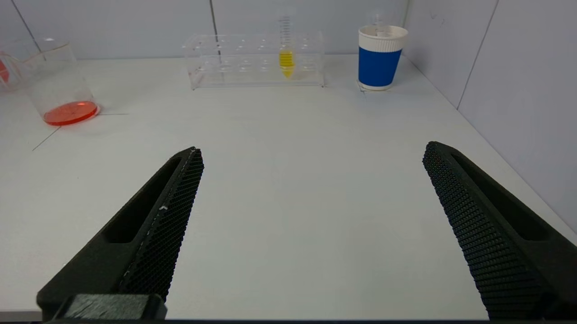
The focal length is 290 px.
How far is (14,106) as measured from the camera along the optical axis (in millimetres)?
478

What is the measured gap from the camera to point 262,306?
0.215 metres

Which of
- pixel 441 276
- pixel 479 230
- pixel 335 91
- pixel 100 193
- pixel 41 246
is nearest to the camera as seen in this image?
pixel 479 230

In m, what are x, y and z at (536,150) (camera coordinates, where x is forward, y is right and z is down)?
(0.304, 0.256, -0.016)

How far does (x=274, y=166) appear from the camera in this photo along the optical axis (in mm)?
345

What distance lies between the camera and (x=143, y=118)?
440mm

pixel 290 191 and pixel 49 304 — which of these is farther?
pixel 290 191

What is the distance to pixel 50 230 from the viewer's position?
27.4cm

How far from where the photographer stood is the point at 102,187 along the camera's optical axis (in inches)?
12.59

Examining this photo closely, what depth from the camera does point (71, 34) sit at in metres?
0.629

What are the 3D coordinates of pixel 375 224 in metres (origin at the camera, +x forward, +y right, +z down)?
(0.273, 0.079, 0.055)

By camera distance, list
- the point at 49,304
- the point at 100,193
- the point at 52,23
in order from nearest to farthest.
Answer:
the point at 49,304 → the point at 100,193 → the point at 52,23

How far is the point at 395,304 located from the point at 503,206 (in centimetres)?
15.5

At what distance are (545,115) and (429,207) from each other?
15.0cm

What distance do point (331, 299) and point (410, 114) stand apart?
1.037 feet

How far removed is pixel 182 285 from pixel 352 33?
1.977ft

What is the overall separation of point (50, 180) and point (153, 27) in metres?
0.429

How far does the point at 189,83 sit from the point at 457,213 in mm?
534

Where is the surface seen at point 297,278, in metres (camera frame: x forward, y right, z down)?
(0.232, 0.005, 0.089)

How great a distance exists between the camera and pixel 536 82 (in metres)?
0.303

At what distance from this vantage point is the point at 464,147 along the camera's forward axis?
369 mm

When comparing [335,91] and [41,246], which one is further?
[335,91]

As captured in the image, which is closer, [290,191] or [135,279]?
[135,279]
